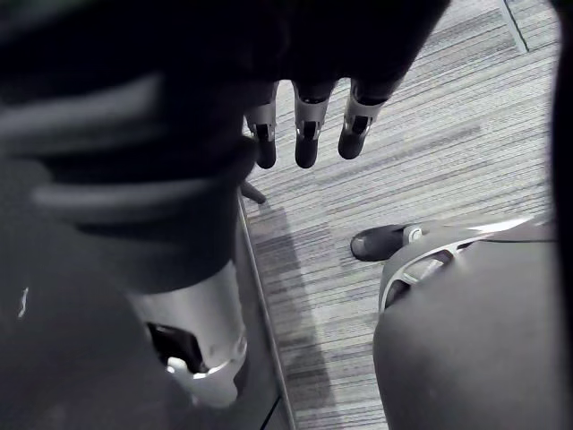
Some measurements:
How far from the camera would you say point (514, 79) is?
52.3 cm or so.
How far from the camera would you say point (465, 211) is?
53.5 cm or so.
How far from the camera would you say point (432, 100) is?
57.3 cm or so.
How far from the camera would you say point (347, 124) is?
14.9 cm or so.
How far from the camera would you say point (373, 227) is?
59.1 cm or so.
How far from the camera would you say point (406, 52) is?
7.0 cm or so.
